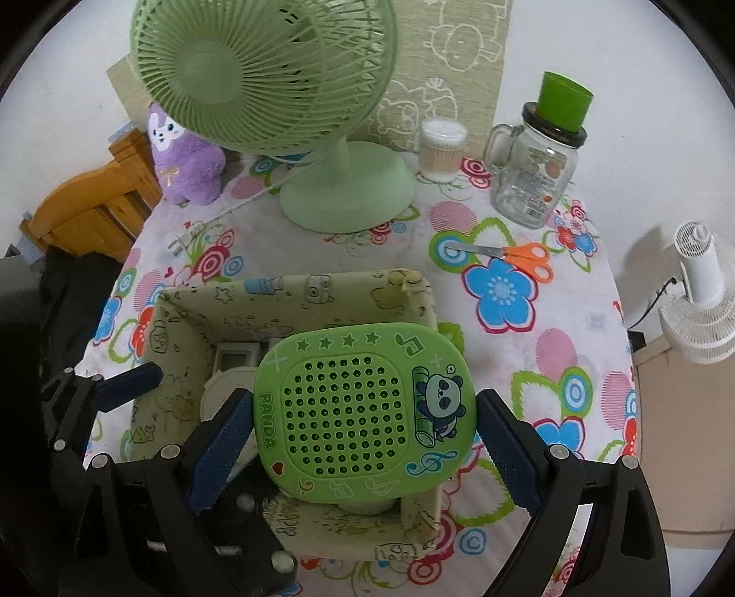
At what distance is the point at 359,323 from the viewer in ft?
0.65

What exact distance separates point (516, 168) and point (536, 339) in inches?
7.04

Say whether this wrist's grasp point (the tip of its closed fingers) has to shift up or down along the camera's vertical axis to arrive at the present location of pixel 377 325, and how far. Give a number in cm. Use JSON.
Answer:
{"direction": "up", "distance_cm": 3.2}

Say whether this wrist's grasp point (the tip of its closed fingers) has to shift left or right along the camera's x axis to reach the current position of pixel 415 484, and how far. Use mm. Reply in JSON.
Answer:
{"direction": "right", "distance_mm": 19}

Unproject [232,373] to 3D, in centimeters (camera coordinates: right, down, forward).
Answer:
(-9.7, 4.3, 18.7)

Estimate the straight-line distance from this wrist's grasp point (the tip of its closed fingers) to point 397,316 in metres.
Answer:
0.07

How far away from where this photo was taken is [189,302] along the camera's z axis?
0.583 ft

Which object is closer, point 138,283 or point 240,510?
point 240,510

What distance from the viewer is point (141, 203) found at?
465 millimetres

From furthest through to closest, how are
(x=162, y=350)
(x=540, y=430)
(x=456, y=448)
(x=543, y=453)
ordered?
(x=540, y=430)
(x=162, y=350)
(x=456, y=448)
(x=543, y=453)

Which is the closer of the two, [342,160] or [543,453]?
[543,453]

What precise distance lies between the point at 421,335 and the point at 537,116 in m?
0.25

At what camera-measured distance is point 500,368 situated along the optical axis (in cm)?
23.0

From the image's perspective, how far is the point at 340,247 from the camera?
29.8cm

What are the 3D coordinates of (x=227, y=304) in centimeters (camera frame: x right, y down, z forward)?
(-9.4, -0.7, 17.7)

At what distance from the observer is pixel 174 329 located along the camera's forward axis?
184 millimetres

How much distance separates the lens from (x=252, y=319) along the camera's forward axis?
7.62 inches

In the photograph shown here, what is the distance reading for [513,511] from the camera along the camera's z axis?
17.3 cm

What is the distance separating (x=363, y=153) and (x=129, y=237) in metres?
0.72

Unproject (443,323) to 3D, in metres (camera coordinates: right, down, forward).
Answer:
(0.072, 0.008, 0.253)

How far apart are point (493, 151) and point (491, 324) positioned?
20.6 centimetres

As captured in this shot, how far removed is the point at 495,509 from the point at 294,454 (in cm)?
19.2

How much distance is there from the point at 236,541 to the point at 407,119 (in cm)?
45.1

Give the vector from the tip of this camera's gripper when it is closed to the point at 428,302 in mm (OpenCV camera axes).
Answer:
(34, -43, 25)

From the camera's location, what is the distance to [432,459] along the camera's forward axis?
0.10 meters

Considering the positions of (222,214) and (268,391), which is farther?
(222,214)

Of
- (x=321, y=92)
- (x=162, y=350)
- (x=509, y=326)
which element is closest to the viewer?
(x=321, y=92)
